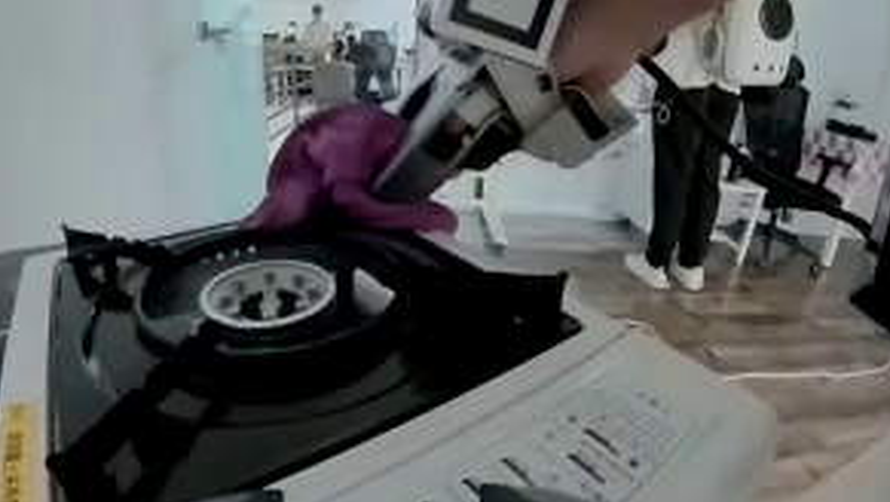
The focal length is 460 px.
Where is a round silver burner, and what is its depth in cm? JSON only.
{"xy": [258, 295], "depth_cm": 24.0}
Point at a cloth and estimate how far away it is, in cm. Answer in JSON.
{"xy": [328, 166], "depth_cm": 30.8}
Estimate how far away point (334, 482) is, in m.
0.127
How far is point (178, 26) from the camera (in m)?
1.551
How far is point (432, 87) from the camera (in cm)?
28.7
